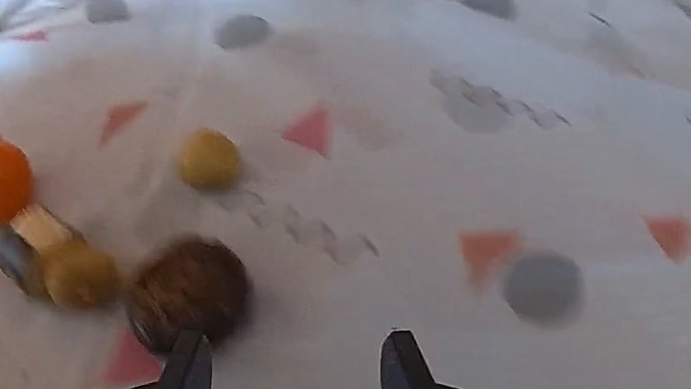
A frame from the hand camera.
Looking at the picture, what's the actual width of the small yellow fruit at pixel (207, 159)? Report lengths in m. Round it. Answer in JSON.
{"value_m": 0.03}
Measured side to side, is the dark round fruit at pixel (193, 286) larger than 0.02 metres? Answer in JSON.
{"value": true}
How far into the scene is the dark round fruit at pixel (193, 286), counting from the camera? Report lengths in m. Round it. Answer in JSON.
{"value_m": 0.16}
